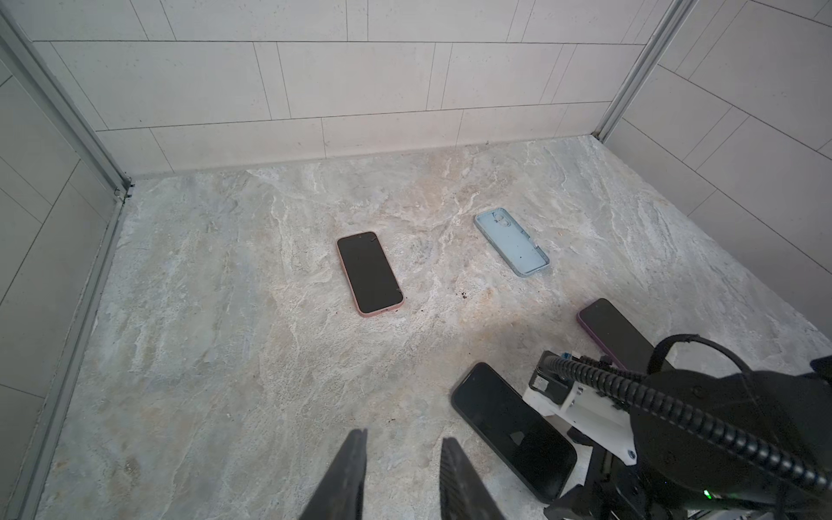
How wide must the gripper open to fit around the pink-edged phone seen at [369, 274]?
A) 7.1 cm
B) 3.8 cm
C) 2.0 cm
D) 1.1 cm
A) 7.1 cm
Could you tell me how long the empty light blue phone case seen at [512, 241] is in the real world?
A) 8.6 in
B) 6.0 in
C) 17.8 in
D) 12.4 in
B) 6.0 in
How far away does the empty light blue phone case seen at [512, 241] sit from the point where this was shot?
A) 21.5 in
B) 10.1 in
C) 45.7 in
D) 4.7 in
A) 21.5 in
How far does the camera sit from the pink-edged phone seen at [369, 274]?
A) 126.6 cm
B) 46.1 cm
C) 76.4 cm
B) 46.1 cm
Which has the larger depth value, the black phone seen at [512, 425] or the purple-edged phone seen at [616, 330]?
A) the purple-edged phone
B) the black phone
A) the purple-edged phone
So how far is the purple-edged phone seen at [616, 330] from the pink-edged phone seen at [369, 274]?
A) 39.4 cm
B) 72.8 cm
A) 39.4 cm
